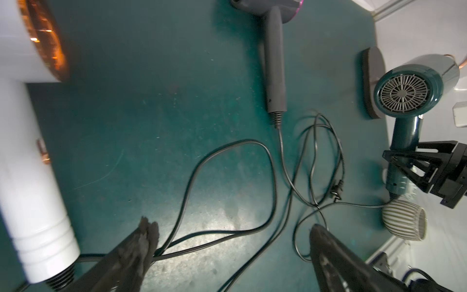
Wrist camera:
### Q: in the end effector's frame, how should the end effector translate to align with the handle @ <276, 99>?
3.1 inches right, 0.8 inches up

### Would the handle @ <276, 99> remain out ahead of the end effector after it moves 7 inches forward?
Yes

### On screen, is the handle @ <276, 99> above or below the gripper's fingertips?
Above

